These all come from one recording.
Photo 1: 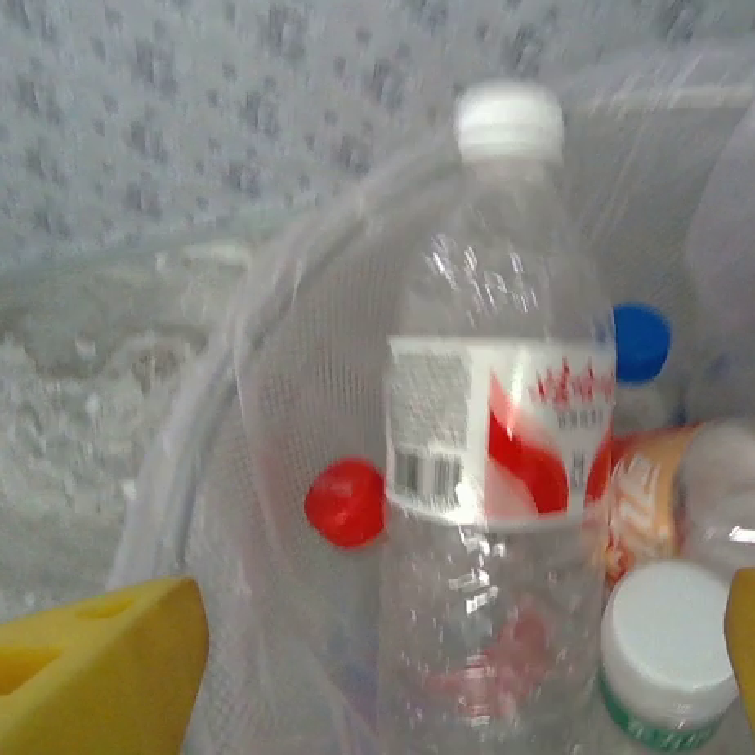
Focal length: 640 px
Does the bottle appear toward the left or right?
right
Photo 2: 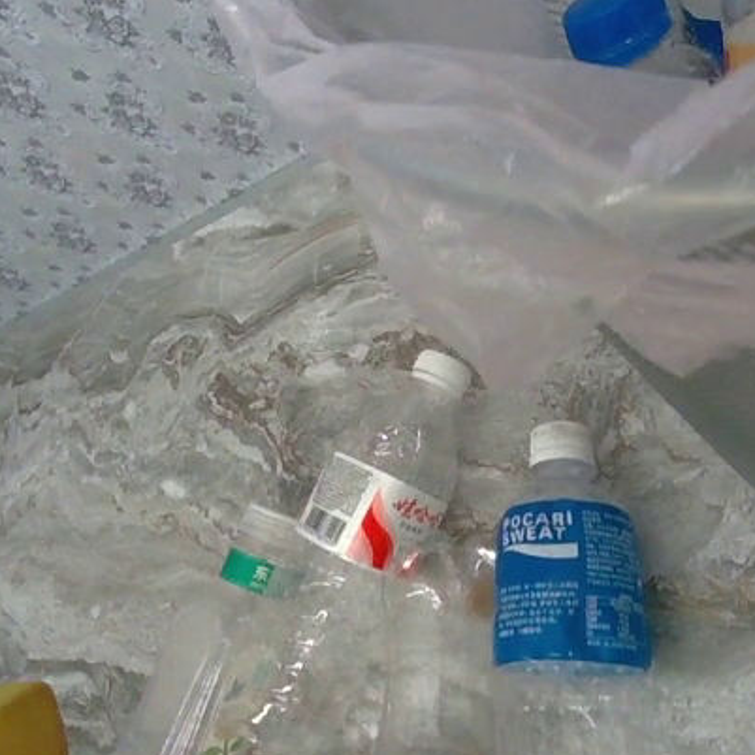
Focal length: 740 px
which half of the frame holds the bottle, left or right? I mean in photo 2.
right
